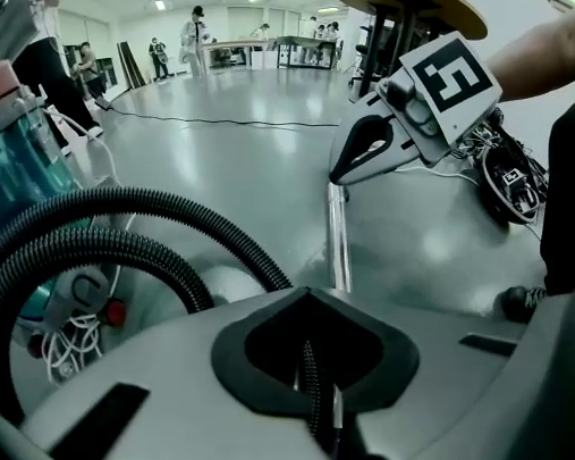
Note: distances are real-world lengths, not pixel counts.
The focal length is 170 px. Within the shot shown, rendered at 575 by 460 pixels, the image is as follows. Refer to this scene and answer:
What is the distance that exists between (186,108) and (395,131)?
1216mm

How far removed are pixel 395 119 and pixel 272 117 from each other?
716mm

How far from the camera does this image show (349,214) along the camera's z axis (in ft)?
1.230

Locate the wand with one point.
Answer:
[336, 242]

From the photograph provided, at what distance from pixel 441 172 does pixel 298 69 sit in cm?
298.3

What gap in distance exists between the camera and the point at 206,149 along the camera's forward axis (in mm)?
533

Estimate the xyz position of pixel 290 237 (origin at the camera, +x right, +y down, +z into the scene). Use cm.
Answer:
(0.7, 1.6, 34.1)

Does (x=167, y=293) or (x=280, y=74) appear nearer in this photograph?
(x=167, y=293)

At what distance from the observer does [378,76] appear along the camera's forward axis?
1.235 m

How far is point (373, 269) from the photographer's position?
29.9 centimetres

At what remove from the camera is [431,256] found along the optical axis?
0.306 meters

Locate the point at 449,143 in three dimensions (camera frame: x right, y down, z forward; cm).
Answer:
(14.1, -7.1, 9.9)

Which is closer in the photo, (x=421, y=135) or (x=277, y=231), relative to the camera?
(x=421, y=135)

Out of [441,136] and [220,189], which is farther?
[220,189]

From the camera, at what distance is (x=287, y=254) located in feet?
1.050

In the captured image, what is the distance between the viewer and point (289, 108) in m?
0.796

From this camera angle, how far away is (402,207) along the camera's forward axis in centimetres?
38.8

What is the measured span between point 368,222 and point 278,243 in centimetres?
20.5
